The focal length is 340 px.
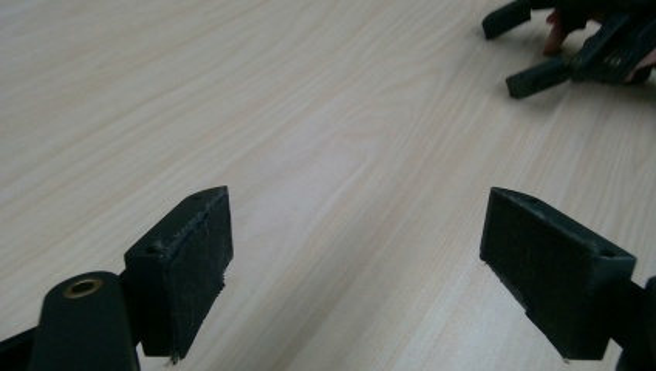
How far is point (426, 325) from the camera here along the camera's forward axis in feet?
0.580

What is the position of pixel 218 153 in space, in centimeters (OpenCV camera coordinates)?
(-7.0, -2.0, 21.4)

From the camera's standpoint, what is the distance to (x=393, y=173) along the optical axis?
225 millimetres

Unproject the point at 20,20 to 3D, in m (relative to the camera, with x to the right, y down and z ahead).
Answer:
(-0.232, -0.125, 0.252)

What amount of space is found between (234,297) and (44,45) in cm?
23.7

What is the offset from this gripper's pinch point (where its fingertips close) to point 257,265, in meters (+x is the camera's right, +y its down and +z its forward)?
(-0.048, 0.035, 0.067)

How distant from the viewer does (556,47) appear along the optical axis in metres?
0.319

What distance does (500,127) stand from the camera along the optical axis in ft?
0.864

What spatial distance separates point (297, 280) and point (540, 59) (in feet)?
1.032

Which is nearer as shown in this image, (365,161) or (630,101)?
(365,161)

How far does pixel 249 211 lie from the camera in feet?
0.645

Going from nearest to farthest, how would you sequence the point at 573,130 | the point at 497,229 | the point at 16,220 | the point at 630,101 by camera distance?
the point at 497,229 < the point at 16,220 < the point at 573,130 < the point at 630,101

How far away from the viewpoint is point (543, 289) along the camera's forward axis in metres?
0.076

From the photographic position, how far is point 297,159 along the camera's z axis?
0.220 m

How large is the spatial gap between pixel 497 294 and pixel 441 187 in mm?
73

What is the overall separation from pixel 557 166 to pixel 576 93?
0.100 meters

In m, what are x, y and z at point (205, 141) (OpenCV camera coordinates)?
(-0.080, -0.029, 0.218)

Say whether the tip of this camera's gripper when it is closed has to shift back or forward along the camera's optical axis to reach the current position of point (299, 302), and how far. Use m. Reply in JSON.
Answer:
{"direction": "forward", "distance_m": 0.061}

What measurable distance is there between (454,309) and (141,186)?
19.1 cm

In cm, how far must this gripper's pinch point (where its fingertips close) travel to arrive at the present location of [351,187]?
10.1

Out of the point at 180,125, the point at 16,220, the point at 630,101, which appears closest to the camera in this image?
the point at 16,220

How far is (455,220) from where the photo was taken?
0.697 ft

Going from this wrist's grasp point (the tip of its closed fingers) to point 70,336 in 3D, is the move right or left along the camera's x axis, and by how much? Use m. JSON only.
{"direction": "left", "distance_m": 0.049}

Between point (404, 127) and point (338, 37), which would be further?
point (338, 37)

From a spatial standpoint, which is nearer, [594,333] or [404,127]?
[594,333]

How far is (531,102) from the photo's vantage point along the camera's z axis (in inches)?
11.23

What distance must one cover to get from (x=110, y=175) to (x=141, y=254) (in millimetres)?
163
